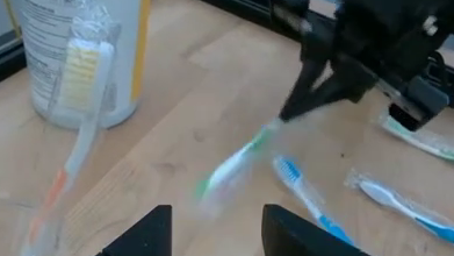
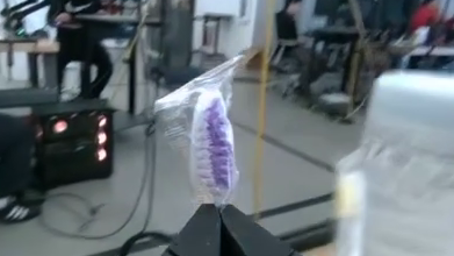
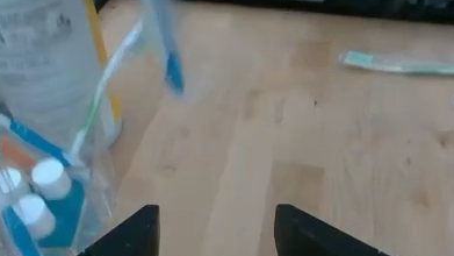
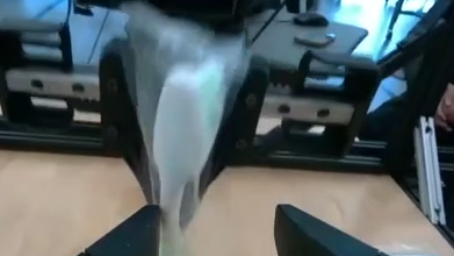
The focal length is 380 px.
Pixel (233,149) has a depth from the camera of 18.4cm.
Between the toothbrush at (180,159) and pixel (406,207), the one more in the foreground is the toothbrush at (180,159).
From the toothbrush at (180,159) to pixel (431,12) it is 53.3cm.
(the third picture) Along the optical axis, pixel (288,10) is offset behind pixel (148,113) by 15.2cm.
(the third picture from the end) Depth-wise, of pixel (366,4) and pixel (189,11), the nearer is pixel (189,11).
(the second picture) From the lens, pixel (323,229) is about 45.9cm away.
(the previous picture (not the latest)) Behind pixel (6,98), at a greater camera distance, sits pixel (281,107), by 12.7cm.
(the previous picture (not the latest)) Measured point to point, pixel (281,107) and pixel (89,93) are 21.3cm apart.
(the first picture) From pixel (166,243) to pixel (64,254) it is 20.5cm.
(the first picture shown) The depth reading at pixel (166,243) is 8.7cm.
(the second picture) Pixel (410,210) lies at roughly 32.1cm from the camera.
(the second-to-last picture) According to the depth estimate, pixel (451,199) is 35.6cm from the camera.
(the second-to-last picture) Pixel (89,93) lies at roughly 32.9cm from the camera.
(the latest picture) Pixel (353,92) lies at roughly 19.1cm from the camera.
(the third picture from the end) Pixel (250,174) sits 279.7cm from the camera.
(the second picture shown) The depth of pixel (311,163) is 318.3cm.
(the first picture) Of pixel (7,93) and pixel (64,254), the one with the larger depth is pixel (7,93).
